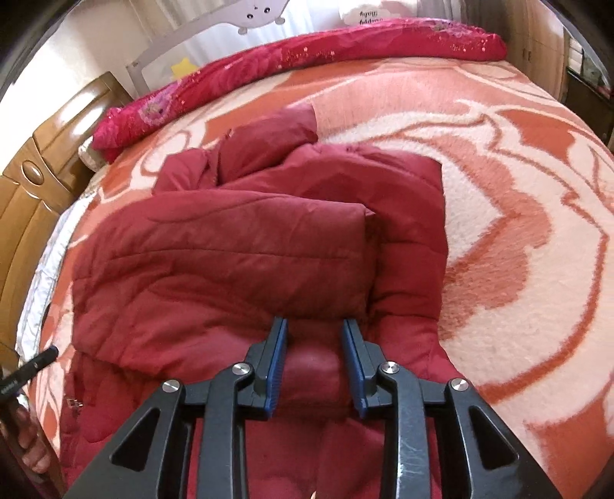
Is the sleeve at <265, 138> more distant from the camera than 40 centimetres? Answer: no
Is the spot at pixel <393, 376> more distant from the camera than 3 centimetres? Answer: yes
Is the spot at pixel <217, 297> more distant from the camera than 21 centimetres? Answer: no
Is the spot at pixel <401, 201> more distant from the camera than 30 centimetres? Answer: no
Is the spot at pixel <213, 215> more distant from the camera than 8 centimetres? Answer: yes
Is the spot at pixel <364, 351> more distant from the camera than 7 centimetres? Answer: yes
